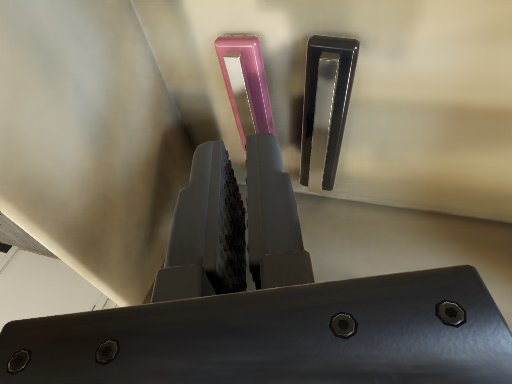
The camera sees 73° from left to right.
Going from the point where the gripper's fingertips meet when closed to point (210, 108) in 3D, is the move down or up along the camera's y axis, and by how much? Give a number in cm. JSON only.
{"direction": "up", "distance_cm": 3.0}

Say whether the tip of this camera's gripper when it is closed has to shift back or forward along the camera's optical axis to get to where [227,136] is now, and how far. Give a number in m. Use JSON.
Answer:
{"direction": "forward", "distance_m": 0.026}

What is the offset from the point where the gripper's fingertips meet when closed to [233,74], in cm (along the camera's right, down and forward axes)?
(-0.4, -3.4, -1.3)

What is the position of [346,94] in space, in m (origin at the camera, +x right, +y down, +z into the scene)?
(0.030, -0.032, 0.115)

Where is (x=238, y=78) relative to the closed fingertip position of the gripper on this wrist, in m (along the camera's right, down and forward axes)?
(-0.002, -0.033, -0.013)

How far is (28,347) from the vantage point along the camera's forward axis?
0.068 m

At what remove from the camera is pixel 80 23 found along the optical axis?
0.329ft

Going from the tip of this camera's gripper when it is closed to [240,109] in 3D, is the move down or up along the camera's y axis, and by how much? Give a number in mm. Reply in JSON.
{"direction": "up", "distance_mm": 25}

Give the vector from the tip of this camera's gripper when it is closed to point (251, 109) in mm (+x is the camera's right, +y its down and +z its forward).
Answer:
(2, -25, -3)

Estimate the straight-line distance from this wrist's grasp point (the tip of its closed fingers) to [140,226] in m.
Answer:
0.048

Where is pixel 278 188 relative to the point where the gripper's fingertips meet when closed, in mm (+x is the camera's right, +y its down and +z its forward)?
(10, 5, -36)

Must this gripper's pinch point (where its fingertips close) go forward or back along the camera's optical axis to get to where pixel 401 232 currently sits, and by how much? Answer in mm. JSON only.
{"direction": "forward", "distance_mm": 19}

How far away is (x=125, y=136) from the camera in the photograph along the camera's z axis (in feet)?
0.409

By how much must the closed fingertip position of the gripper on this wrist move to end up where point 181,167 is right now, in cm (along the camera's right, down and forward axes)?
(-3.1, -0.6, 3.3)

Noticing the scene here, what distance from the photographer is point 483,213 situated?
146mm

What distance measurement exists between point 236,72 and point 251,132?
27 mm

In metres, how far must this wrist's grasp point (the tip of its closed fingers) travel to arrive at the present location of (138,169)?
0.041

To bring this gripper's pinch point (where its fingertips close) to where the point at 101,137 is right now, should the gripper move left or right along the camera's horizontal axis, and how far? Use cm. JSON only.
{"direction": "left", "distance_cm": 4.7}
